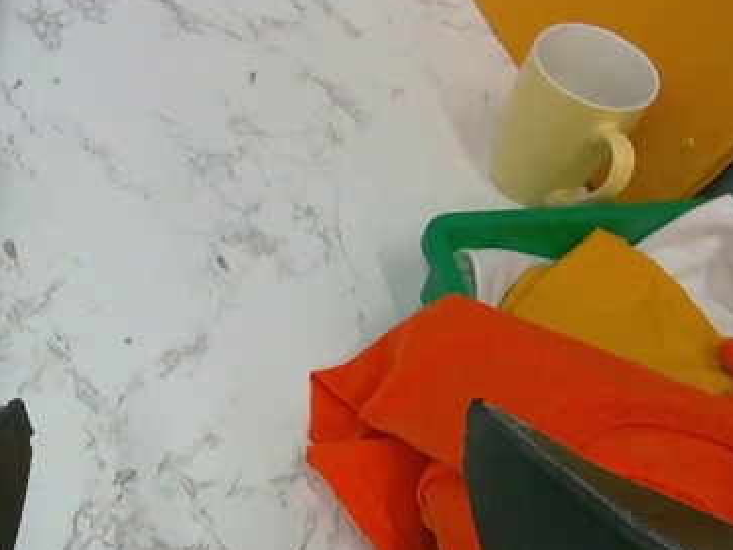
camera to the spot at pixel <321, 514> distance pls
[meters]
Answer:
Approximately 0.407 m
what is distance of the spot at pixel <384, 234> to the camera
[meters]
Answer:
Approximately 0.533 m
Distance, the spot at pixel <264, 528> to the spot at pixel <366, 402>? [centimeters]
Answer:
Approximately 8.6 cm
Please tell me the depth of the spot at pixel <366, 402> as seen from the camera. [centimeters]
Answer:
Approximately 42.9 cm
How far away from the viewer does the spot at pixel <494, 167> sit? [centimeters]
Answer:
Approximately 58.6 cm
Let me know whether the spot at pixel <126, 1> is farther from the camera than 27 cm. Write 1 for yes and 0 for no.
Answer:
1
